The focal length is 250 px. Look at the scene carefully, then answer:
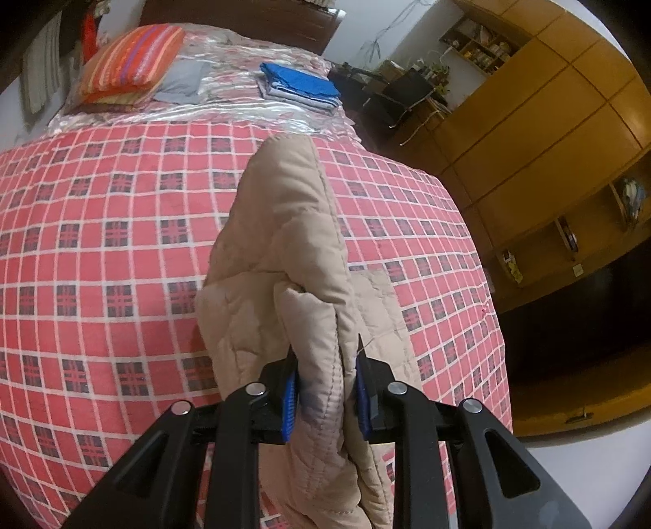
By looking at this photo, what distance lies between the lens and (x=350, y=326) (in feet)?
0.323

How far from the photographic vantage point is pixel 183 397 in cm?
25.3

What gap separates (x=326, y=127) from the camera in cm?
119.7

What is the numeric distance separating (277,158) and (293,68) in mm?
1996

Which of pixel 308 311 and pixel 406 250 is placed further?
pixel 406 250

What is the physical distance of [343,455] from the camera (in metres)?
0.087

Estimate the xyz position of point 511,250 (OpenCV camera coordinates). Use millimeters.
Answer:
(1380, -188, 1475)

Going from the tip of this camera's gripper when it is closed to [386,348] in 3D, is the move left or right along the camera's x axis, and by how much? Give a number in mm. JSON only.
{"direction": "right", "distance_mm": 97}

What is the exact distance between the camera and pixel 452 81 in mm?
1919

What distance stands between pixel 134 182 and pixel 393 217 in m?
0.554

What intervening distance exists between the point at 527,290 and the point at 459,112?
5.020ft

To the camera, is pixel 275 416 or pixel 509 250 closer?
pixel 275 416

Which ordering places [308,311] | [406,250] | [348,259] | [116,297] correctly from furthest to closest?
[406,250]
[348,259]
[116,297]
[308,311]

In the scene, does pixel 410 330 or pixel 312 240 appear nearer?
pixel 312 240

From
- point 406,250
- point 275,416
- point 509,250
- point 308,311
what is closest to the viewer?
point 275,416

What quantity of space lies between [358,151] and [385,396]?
0.679 metres

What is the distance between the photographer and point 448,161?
1655 millimetres

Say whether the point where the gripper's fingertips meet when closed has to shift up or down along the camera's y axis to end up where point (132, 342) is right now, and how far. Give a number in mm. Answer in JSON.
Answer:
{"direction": "down", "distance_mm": 51}

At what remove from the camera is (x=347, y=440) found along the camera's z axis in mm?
87

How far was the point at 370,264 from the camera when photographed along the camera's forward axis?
0.480 metres

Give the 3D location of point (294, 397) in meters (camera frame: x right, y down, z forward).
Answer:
(-0.011, 0.045, 0.084)

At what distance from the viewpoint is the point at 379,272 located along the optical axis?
1.497 ft

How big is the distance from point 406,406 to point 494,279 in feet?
6.792

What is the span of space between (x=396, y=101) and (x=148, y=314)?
2304 millimetres

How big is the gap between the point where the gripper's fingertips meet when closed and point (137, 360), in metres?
0.273

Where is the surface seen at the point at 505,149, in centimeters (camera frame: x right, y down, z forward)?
(124.8, -87.7, 123.2)

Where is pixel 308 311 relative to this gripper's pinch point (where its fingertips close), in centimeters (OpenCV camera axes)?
(-0.6, -2.1, -3.6)
